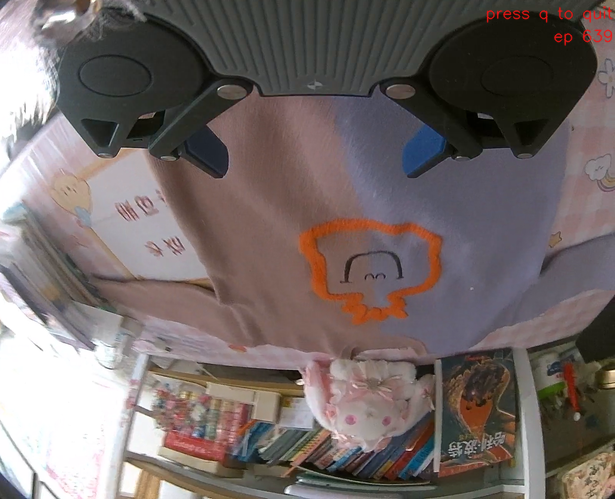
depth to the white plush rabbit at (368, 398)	43.4 cm
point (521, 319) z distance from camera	35.3 cm
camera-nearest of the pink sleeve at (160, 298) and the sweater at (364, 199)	The sweater
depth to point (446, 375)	43.4 cm
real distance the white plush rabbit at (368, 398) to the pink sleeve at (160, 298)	37.9 cm
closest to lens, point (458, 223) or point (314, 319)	Point (458, 223)
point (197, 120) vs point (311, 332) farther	Point (311, 332)
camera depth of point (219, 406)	60.1 cm
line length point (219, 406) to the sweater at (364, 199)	64.9 cm
